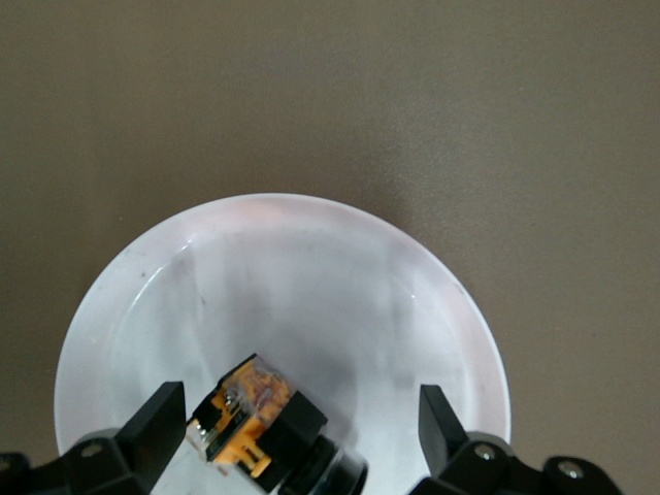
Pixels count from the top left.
I need to know which is nearer the camera, the point at (81, 277) or the point at (264, 472). Use a full sentence.
Of the point at (81, 277) and the point at (264, 472), nearest the camera position is the point at (264, 472).
I need to know which is nearer the camera, the pale pink plate at (308, 269) or the orange switch at (257, 419). Use a full sentence.
Of the pale pink plate at (308, 269) and the orange switch at (257, 419), nearest the camera position is the orange switch.
I need to know which is nearer the camera, the point at (116, 173) or the point at (374, 219). Use a full sentence.
Of the point at (116, 173) and the point at (374, 219), nearest the camera position is the point at (374, 219).
I need to know which is nearer the camera, the point at (241, 392) or the point at (30, 253). Use a full sentence.
Of the point at (241, 392) and the point at (30, 253), nearest the camera position is the point at (241, 392).
Quick sanity check: the point at (449, 298) more than 21 centimetres out from the camera?
No.
What distance is there between the orange switch at (257, 419) and the point at (374, 219)? Use a full sentence.
A straight line from the orange switch at (257, 419) to the point at (374, 219) would be 8.4 centimetres long.
For the log: distance between the pale pink plate at (308, 269) and the point at (241, 392)? Use a full sentence.
The real-world distance between the pale pink plate at (308, 269) and the point at (241, 392) is approximately 5.5 centimetres.
Checking: how far is the point at (449, 298) from the point at (81, 277)? Use a full sentence.
From the point at (449, 298) to the point at (81, 277) it is 16.1 centimetres.
